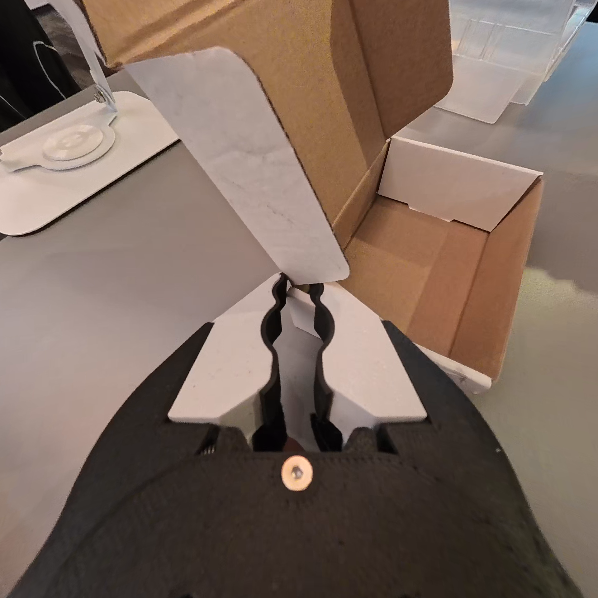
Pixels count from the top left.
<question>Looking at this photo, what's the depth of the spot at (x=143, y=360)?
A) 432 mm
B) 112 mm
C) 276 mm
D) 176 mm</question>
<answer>D</answer>
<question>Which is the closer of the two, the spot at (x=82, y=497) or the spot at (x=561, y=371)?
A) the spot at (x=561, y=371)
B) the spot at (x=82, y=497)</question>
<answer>B</answer>
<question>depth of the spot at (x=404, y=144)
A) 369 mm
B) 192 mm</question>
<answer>B</answer>
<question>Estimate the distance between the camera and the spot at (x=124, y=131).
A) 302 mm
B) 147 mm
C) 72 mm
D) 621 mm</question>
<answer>A</answer>
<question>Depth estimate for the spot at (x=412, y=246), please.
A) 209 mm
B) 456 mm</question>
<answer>A</answer>
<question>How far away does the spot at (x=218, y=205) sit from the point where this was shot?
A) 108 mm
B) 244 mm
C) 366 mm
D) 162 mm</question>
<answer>B</answer>
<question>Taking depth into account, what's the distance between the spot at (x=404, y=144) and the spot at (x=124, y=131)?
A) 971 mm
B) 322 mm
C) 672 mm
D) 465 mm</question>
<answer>B</answer>
